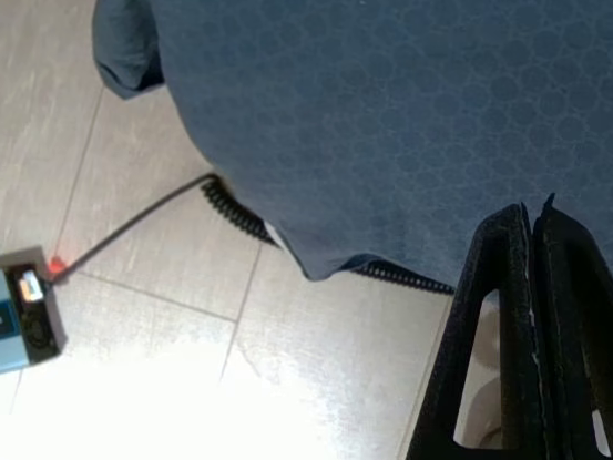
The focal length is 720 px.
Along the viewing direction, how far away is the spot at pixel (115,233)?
82.2 cm
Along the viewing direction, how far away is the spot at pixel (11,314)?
80.1 cm
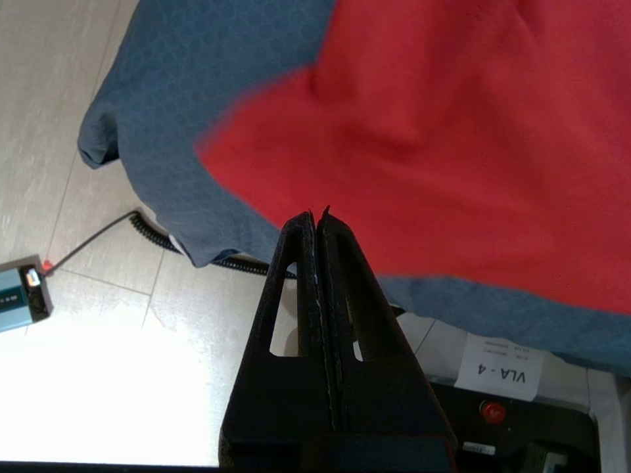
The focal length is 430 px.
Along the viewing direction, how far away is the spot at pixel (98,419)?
75.9 cm
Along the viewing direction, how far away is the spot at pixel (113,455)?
76.7 cm
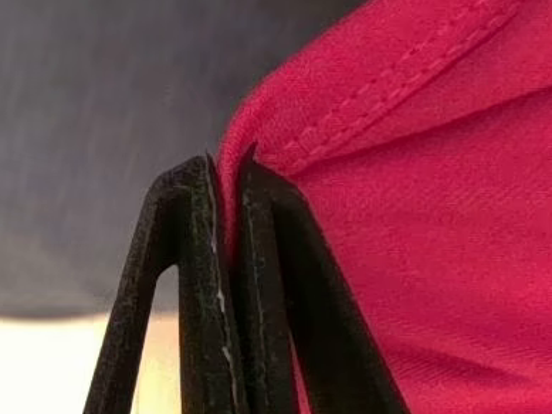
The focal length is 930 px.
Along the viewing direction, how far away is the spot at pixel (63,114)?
16.3 cm
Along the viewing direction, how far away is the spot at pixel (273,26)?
15.6 cm
